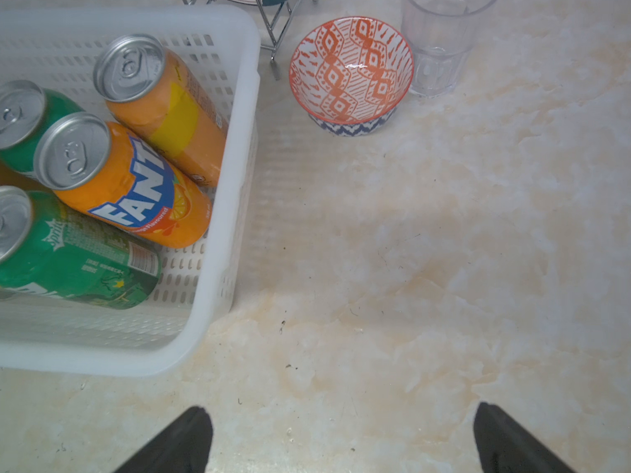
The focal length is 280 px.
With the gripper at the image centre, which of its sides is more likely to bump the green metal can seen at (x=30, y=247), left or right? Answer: left
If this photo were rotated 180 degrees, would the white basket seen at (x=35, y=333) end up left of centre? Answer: no
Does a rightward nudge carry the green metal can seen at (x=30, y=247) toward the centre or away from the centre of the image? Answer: toward the centre
